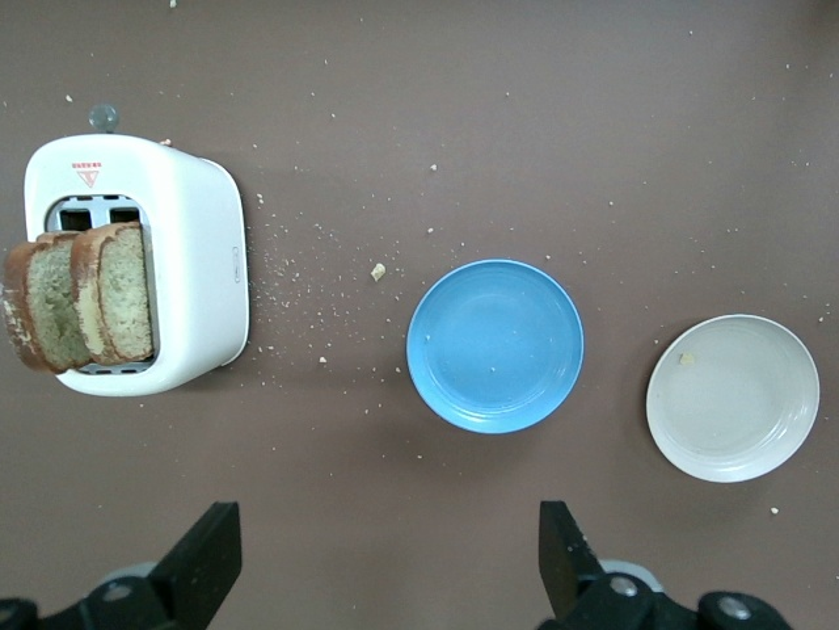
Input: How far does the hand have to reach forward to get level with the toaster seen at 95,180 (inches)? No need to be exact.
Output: Roughly 10 in ahead of the tips.
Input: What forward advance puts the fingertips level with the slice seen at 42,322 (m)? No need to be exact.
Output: The slice seen at 42,322: 0.21 m.
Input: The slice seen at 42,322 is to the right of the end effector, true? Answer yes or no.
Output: no
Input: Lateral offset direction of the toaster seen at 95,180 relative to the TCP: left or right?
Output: left
